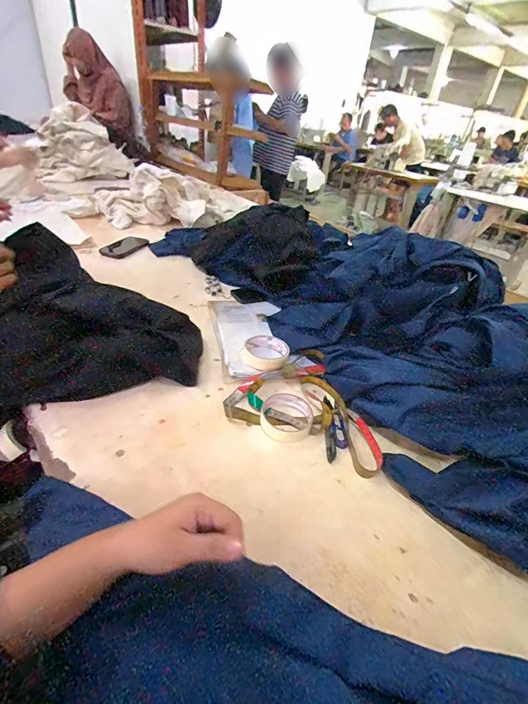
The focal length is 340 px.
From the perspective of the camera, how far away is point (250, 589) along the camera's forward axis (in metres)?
0.33

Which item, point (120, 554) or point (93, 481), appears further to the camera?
point (93, 481)

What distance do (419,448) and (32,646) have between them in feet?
1.62

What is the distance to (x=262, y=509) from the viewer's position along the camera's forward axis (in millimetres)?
430

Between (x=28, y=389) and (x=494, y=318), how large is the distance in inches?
34.52

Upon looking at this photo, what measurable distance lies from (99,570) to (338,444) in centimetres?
35.1

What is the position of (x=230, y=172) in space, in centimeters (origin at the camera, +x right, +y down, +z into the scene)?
(-21.6, -117.4, 223.5)

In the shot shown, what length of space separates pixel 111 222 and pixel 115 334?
738 millimetres

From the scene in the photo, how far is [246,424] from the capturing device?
1.766ft

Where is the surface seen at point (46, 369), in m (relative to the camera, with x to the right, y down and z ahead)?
(-0.430, 0.034, 0.676)

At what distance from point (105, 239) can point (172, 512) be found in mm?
1065

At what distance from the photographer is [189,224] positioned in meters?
1.29

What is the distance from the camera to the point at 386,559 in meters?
0.40

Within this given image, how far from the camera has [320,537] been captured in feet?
1.34

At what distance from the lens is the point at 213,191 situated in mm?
1635

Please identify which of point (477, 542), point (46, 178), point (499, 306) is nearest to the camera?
point (477, 542)

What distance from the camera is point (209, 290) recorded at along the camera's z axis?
2.963 feet

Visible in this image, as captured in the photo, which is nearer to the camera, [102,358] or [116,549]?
[116,549]

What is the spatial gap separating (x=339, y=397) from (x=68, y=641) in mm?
464

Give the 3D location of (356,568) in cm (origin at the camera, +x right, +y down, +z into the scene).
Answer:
(10.5, 24.5, 38.7)

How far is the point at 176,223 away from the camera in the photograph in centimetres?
136.8

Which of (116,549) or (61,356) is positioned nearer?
(116,549)

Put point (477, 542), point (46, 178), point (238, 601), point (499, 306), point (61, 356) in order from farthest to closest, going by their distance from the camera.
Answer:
point (46, 178) → point (61, 356) → point (499, 306) → point (477, 542) → point (238, 601)
